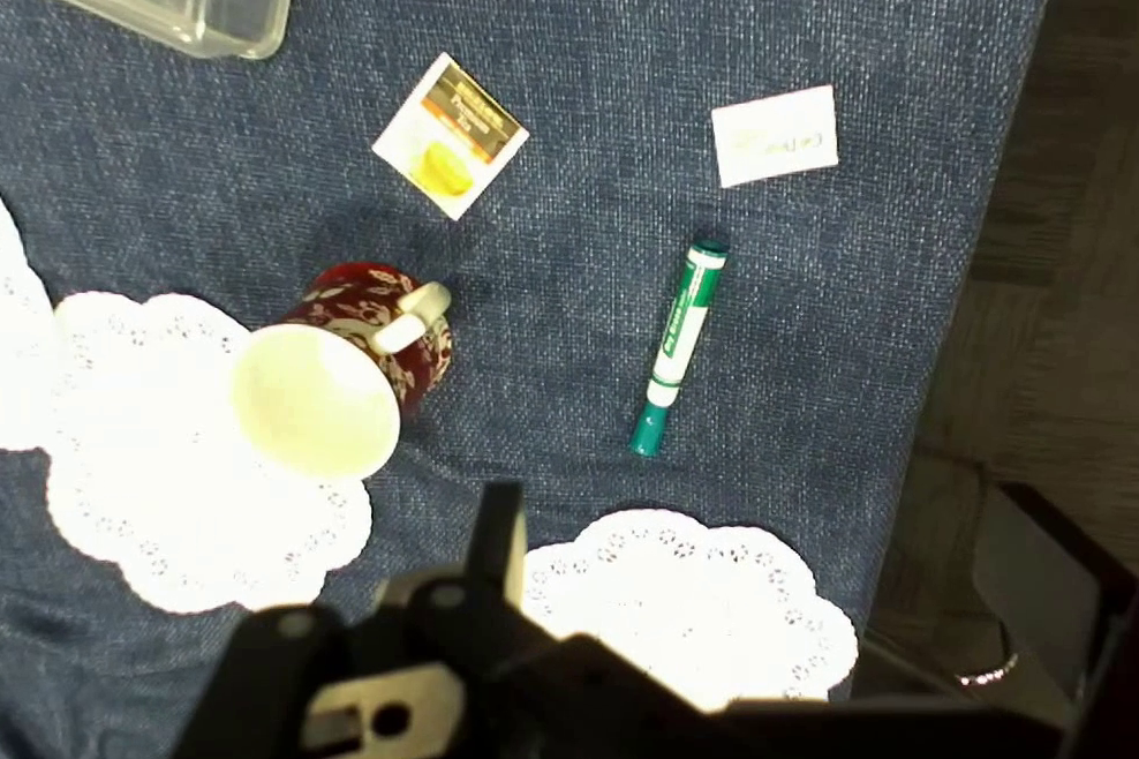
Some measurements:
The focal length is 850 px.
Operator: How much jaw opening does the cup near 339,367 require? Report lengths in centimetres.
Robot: 7.7 cm
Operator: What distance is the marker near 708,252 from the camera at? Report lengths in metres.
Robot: 0.438 m
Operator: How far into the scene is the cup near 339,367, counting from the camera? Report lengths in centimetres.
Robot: 41.8 cm
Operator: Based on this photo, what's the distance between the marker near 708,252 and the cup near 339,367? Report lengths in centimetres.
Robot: 19.6 cm
